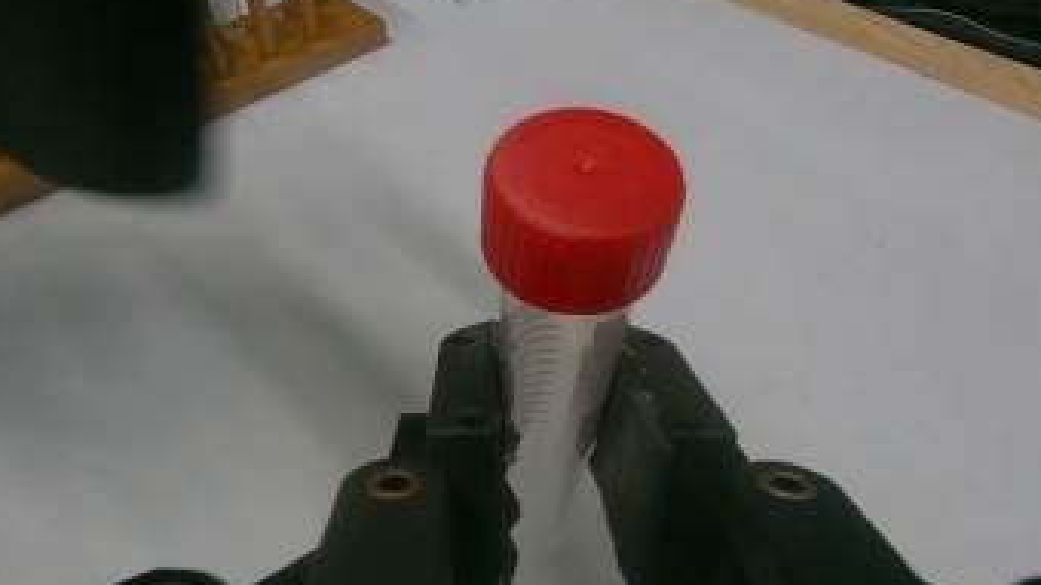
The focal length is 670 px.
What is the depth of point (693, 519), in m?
0.08
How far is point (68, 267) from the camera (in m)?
0.30
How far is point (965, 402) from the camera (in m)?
0.24
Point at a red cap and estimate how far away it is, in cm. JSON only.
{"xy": [583, 182], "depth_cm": 5.7}
